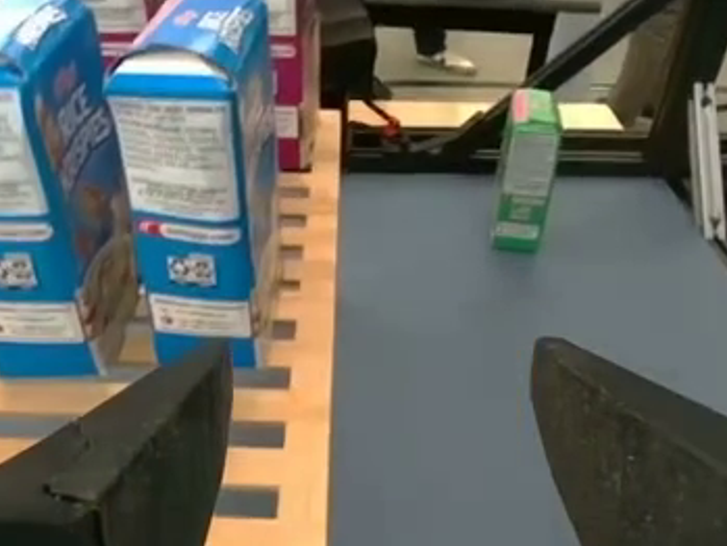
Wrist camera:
1. Is the point at [588, 478] more in the foreground than the point at [255, 234]?
yes
2. Is the point at [640, 253] more in the foreground than the point at [103, 338]?
no
3. Is the point at [644, 476] more in the foreground than the point at [86, 136]?
yes
4. What's the camera depth reading for the point at [665, 257]? Answer in millimetres.
610 mm
5. Distance, the point at [665, 257] to the point at [644, 476]? Answer in millimetres.
581 mm
